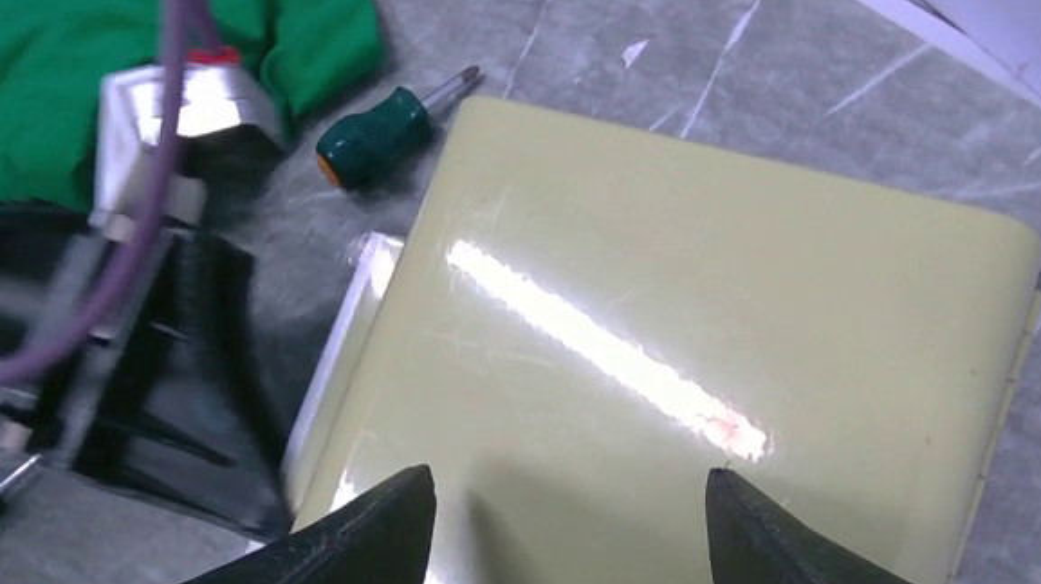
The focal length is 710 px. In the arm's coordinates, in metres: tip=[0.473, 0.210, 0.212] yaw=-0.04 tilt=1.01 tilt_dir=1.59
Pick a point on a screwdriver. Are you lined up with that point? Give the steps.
Screwdriver: pixel (363, 145)
Where the gripper would land if lowered vertically: (570, 486)
Gap right in the picture: about -0.128 m
Gap up in the picture: about 0.170 m
Picture right, in the arm's axes = (cos(yaw), sin(yaw)) = (cos(-0.04), sin(-0.04)) = (0.999, -0.040)
Picture up, in the arm's axes = (-sin(yaw), cos(yaw)) = (0.040, 0.999)
Move = gap right * picture right + gap up * picture up = -0.128 * (0.999, -0.040) + 0.170 * (0.040, 0.999) = (-0.121, 0.175) m
Goal = tip + move = (0.473, 0.210) + (-0.121, 0.175) = (0.352, 0.385) m
Length of the move = sqrt((-0.121)^2 + 0.175^2) = 0.213 m
Lined up (within 0.02 m)? 0.213 >= 0.02, so no
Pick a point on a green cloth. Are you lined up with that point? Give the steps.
Green cloth: pixel (302, 31)
Where the gripper would land if lowered vertically: (570, 486)
Gap right in the picture: about -0.169 m
Gap up in the picture: about 0.239 m
Picture right, in the arm's axes = (cos(yaw), sin(yaw)) = (cos(-0.04), sin(-0.04)) = (0.999, -0.040)
Picture up, in the arm's axes = (-sin(yaw), cos(yaw)) = (0.040, 0.999)
Move = gap right * picture right + gap up * picture up = -0.169 * (0.999, -0.040) + 0.239 * (0.040, 0.999) = (-0.159, 0.246) m
Goal = tip + move = (0.473, 0.210) + (-0.159, 0.246) = (0.314, 0.456) m
Length of the move = sqrt((-0.159)^2 + 0.246^2) = 0.293 m
Lined up (within 0.02 m)? 0.293 >= 0.02, so no
